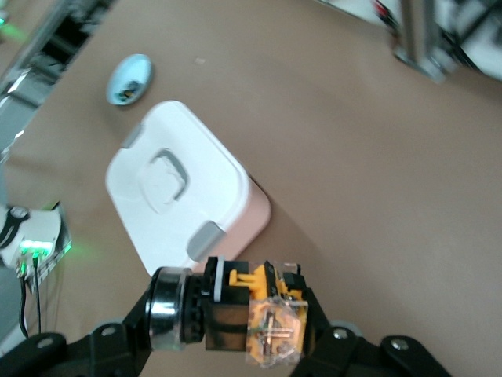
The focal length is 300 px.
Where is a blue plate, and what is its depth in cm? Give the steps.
Pixel: (129, 82)
Edge pixels: (118, 104), (143, 54)
Size in pixels = √((143 - 118)² + (104 - 54)²) = 56 px
Actual size ≈ 18.2 cm
Depth = focal length × actual size / size in pixels = 300 × 18.2 / 56 = 97.5 cm
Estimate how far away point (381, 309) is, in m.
0.454
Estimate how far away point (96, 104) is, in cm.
107.7
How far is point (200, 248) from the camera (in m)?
0.467
